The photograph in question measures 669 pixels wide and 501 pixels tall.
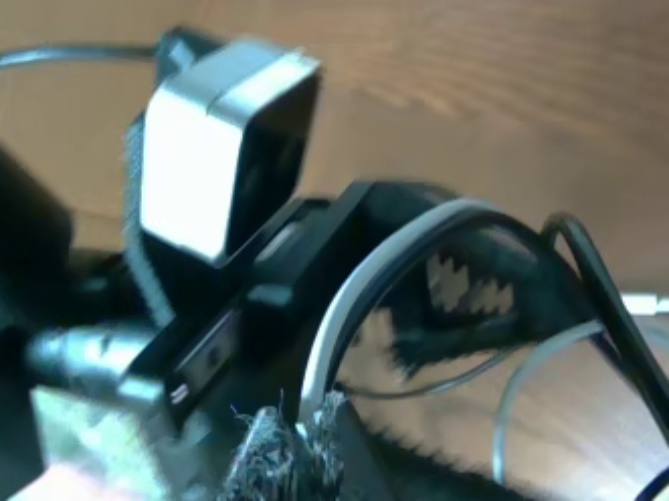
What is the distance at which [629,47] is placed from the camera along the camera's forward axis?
0.429m

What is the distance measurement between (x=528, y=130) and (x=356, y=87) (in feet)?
0.664

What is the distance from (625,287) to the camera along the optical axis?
40.5 centimetres

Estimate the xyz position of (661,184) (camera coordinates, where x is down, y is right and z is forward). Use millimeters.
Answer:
(-39, 193, 400)

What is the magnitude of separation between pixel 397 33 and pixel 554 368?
328 millimetres

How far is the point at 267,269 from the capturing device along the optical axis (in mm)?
194

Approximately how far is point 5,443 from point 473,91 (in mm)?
422

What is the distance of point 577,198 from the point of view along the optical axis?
0.438 m

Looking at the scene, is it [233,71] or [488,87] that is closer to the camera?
[233,71]

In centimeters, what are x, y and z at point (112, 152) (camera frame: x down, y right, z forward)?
(-13.7, -31.1, 89.1)

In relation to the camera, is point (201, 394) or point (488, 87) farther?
point (488, 87)

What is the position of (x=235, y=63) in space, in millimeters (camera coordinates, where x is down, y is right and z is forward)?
(-47, -25, 161)

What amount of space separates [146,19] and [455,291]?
2.541 ft

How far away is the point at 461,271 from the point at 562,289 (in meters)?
0.030

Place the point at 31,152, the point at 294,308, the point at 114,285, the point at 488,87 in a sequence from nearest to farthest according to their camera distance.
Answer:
the point at 294,308 → the point at 114,285 → the point at 488,87 → the point at 31,152

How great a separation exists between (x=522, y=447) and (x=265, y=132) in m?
0.350

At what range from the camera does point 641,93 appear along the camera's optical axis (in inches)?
16.42

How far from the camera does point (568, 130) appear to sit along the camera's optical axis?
45.0 cm

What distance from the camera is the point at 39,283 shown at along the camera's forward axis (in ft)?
0.663

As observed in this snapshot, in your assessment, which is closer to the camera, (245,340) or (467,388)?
(245,340)

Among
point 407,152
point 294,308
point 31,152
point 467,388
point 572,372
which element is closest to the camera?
point 294,308

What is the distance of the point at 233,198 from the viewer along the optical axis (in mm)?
153

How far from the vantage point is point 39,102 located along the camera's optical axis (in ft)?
2.662
